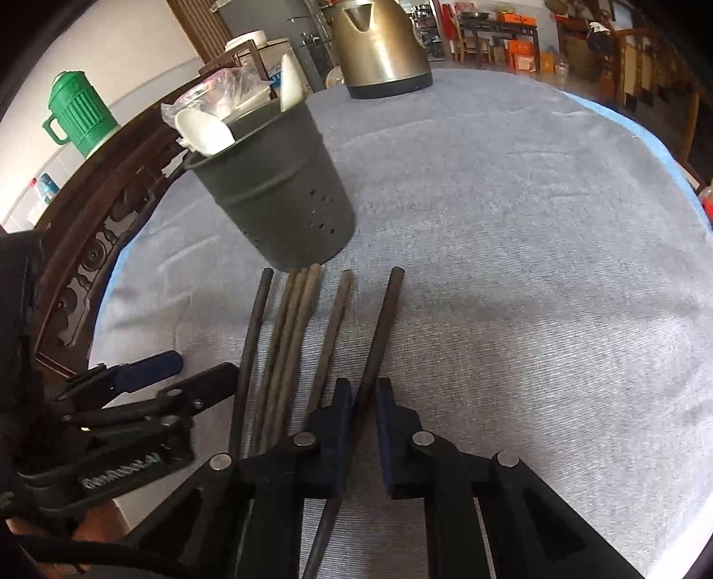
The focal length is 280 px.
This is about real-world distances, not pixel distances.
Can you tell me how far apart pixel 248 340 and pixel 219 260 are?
107 mm

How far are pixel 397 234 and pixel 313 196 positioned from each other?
6.1 cm

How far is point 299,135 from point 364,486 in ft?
0.556

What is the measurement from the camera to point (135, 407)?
0.076 metres

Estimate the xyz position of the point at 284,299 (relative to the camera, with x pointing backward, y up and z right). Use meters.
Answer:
(-0.161, 0.009, -0.046)

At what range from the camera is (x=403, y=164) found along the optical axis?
0.212 meters

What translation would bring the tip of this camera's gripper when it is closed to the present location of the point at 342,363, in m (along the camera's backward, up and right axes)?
(-0.010, 0.011, -0.011)

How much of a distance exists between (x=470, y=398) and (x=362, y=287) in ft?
0.282

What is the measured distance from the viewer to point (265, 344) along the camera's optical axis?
0.158 metres

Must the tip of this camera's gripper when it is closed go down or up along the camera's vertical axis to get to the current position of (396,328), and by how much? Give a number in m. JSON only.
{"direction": "up", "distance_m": 0.029}

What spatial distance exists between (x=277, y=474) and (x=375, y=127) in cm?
33.8

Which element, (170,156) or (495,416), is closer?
(495,416)

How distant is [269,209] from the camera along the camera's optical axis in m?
0.133

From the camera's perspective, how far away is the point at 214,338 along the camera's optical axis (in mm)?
175

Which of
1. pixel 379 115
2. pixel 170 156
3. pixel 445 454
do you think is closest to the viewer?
pixel 445 454

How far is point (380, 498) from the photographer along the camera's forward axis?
0.102m

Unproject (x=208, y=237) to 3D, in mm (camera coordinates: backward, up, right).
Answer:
(-249, 81, -161)

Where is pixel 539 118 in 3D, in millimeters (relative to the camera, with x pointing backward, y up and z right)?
(-211, 234, 213)

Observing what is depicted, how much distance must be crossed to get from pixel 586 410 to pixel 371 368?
0.362ft

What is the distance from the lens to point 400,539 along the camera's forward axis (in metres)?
0.089

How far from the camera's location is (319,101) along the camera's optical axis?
0.409m

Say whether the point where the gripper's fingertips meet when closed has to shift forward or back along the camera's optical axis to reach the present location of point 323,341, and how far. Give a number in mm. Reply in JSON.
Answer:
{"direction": "forward", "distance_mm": 20}

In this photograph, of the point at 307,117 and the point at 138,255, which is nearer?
the point at 307,117

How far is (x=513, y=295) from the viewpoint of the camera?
0.129 meters

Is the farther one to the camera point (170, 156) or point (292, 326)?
point (170, 156)

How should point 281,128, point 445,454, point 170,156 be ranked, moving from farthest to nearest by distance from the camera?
point 170,156, point 281,128, point 445,454

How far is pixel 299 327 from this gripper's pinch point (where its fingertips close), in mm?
51
